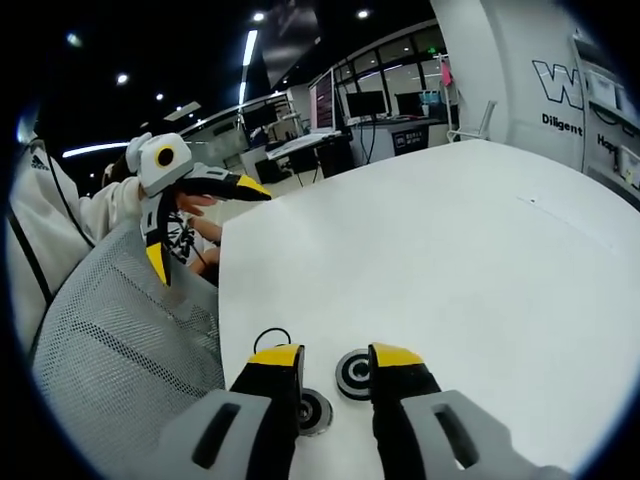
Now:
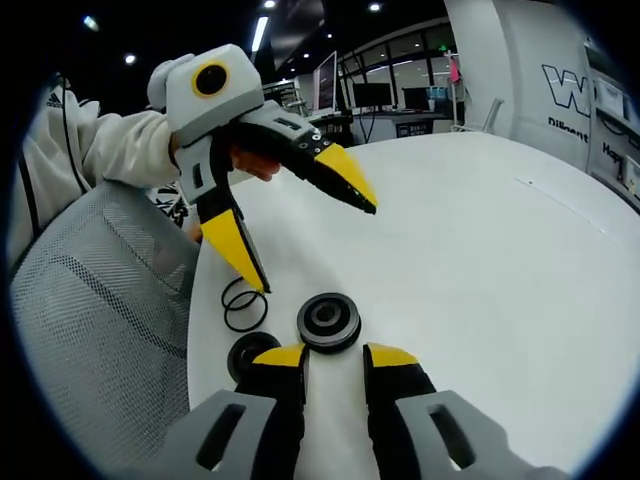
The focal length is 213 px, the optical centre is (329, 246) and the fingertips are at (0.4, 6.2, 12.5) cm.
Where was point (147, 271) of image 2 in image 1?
[172, 320]
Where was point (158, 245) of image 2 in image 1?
[177, 290]
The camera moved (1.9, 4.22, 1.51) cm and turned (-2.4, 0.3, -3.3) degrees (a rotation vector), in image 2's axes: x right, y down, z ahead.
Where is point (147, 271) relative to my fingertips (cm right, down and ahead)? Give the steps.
Same point in image 1: (172, 320)
Lens distortion: too large to triangulate
Depth: about 18.5 cm
Right of the camera: about -21.9 cm
Down from the camera: about 3.0 cm
From the fingertips = (right, down, depth) - fingertips = (-21.9, 3.0, 18.5) - (0.4, 6.2, 12.5) = (-22.3, -3.2, 6.0) cm
If I closed now, would that point be between the fingertips? no
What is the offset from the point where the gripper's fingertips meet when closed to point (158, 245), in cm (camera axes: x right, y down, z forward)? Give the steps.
Same point in image 1: (177, 290)
Lens distortion: too large to triangulate
Depth: about 22.2 cm
Right of the camera: about -23.4 cm
Down from the camera: about -0.1 cm
From the fingertips = (right, down, depth) - fingertips = (-23.4, -0.1, 22.2) - (0.4, 6.2, 12.5) = (-23.8, -6.3, 9.7) cm
If I closed now, would that point be between the fingertips? no
